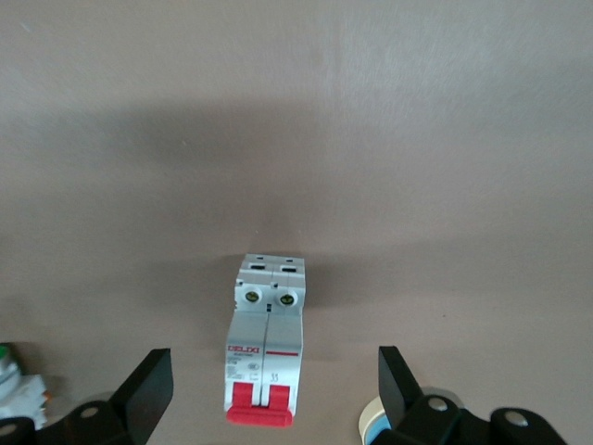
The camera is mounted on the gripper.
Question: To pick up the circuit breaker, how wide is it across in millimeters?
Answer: 37

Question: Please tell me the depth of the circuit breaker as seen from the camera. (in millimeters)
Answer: 174

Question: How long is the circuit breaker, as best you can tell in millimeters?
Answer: 92

